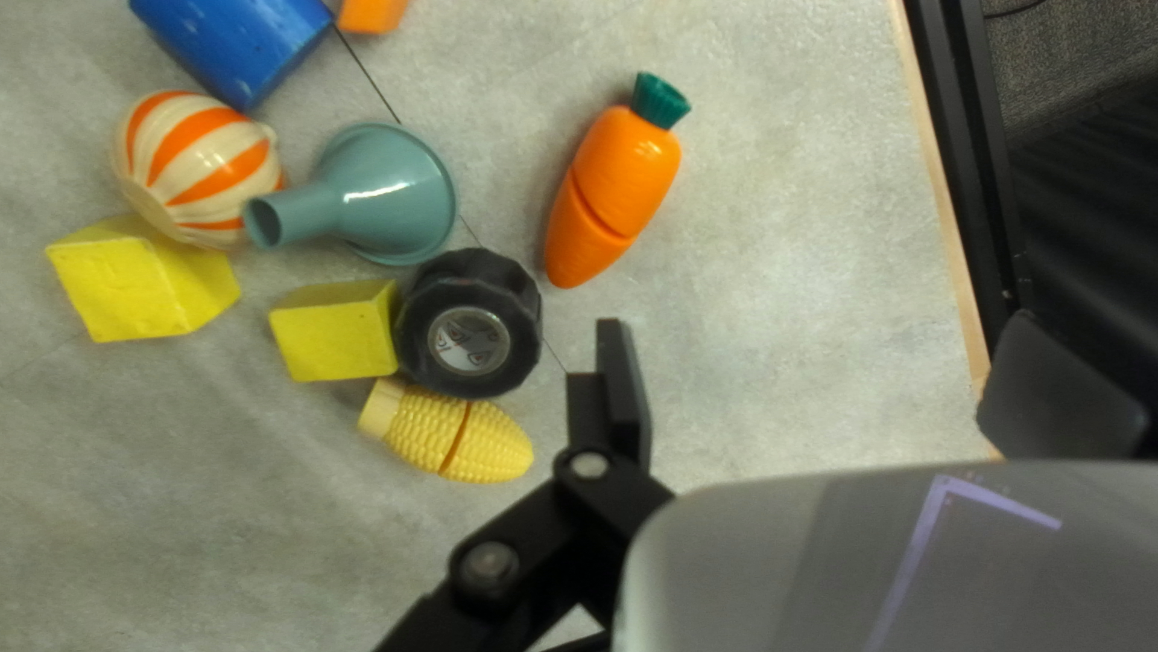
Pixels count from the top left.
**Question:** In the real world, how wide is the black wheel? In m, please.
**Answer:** about 0.054 metres

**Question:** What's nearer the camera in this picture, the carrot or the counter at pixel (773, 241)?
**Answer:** the carrot

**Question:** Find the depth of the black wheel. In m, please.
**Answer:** about 0.244 metres

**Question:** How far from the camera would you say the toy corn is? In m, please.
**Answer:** about 0.267 metres

